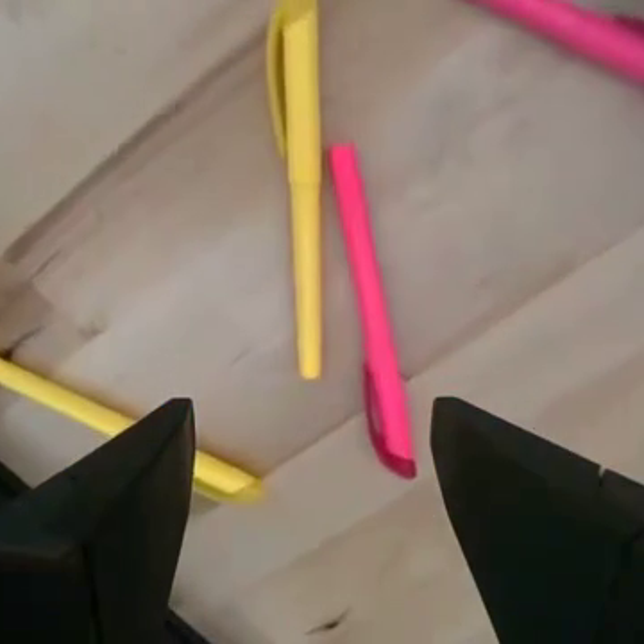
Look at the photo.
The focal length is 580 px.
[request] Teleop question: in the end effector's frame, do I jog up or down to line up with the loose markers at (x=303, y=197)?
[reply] up
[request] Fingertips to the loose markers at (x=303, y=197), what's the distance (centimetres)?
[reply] 10.8
